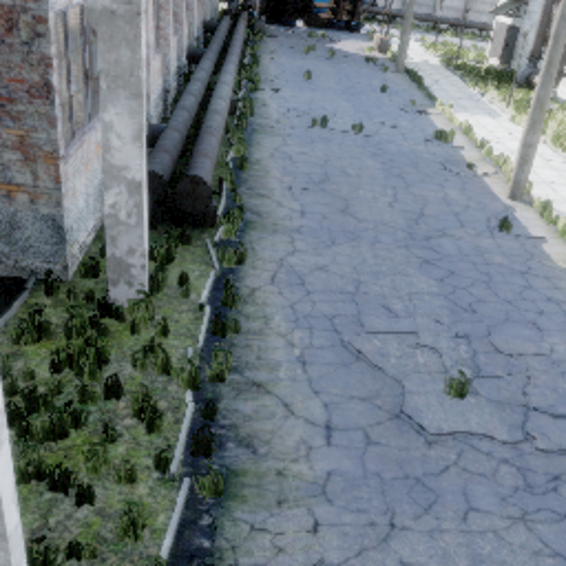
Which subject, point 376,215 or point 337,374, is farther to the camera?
point 376,215

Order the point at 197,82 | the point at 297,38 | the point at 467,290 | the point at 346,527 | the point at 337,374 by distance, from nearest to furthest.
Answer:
the point at 346,527, the point at 337,374, the point at 467,290, the point at 197,82, the point at 297,38

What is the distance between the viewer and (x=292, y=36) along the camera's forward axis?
5012cm

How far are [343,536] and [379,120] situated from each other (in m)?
23.3

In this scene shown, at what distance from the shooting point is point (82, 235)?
1376 cm

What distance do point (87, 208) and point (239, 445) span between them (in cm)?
690

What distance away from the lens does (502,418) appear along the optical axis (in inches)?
395

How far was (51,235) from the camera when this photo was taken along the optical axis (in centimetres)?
1246

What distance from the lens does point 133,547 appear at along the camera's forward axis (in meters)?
7.13

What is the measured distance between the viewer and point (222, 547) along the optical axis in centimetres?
718

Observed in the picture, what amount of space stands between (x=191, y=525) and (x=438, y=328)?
21.6 feet

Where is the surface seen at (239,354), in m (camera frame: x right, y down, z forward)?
(-0.65, 1.17, 11.04)

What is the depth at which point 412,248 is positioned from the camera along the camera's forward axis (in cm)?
1622

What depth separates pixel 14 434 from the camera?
28.6ft

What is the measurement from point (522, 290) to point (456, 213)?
4.81 meters

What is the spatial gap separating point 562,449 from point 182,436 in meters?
5.25

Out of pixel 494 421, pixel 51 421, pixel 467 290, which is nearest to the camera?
pixel 51 421

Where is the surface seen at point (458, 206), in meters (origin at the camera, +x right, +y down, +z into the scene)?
(4.84, -1.95, 19.65)

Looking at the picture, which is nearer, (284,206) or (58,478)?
(58,478)

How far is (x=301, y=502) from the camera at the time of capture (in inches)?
314

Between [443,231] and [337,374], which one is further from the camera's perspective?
[443,231]

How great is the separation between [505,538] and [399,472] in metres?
1.58

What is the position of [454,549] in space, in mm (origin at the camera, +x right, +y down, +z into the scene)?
(1934, 3002, 7457)
